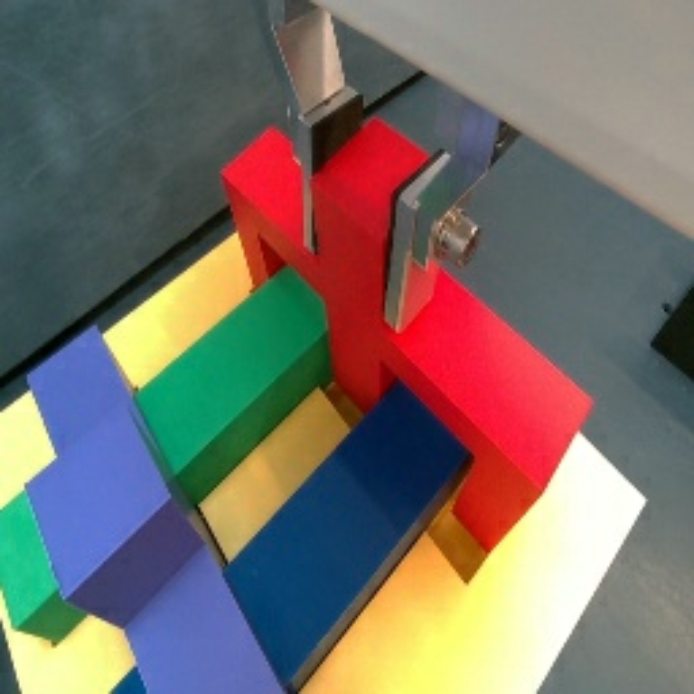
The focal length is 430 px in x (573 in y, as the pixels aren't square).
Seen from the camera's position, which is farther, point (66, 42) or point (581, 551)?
point (66, 42)

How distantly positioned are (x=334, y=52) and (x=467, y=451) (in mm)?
112

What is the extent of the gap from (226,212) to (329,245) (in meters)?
0.237

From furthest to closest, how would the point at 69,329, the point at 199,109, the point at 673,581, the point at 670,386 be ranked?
the point at 199,109
the point at 69,329
the point at 670,386
the point at 673,581

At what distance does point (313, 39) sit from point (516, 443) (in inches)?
4.19

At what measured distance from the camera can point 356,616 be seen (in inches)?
6.65

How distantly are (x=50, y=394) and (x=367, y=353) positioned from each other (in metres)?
0.127

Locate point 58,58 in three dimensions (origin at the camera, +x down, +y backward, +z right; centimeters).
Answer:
(-14.8, -28.4, -19.0)

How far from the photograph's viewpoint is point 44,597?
0.151 meters

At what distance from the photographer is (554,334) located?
0.290 metres

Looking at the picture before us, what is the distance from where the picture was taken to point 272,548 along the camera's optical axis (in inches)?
6.08

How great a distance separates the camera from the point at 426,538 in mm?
182

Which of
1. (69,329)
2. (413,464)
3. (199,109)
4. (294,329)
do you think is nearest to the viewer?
(413,464)

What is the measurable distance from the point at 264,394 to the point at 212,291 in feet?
0.267

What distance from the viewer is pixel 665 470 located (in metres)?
0.247

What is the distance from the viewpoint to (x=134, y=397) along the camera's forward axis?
176mm

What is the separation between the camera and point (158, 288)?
0.323m

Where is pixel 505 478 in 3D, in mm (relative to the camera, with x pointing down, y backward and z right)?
(31, -135, 53)

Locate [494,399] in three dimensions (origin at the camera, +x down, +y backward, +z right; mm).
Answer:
(12, -134, 49)

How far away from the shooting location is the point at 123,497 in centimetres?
11.5

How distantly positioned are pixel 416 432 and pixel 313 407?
0.197 ft

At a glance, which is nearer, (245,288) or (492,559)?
(492,559)

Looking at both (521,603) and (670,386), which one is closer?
(521,603)
